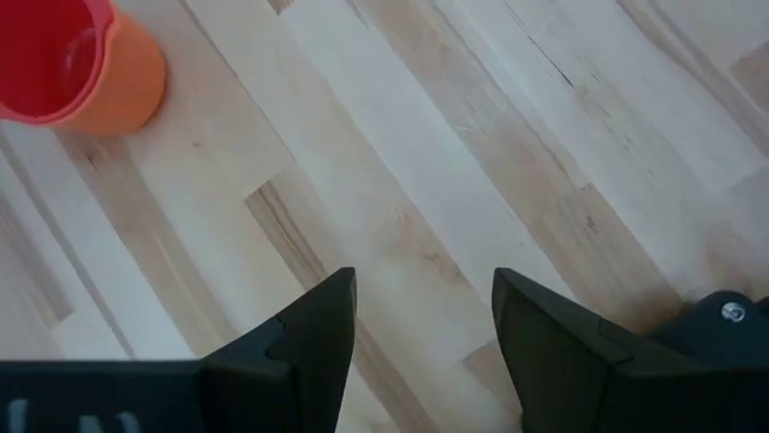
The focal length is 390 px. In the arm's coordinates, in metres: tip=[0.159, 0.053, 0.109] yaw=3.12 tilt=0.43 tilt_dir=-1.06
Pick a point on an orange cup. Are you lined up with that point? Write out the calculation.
Orange cup: pixel (102, 73)
Where the gripper would land: (455, 253)
Gap right in the picture ≈ -0.186 m
Gap up in the picture ≈ 0.099 m
Picture right, in the arm's axes = (cos(yaw), sin(yaw)) = (cos(3.12), sin(3.12)) = (-1.000, 0.022)
Picture up, in the arm's axes = (-sin(yaw), cos(yaw)) = (-0.022, -1.000)
Move = gap right × picture right + gap up × picture up = -0.186 × (-1.000, 0.022) + 0.099 × (-0.022, -1.000) = (0.184, -0.103) m
Goal = tip + move = (0.159, 0.053) + (0.184, -0.103) = (0.343, -0.050) m
Length of the move = √(0.184² + (-0.103)²) = 0.211 m
Lined up (within 0.02 m)? 0.211 ≥ 0.02, so no
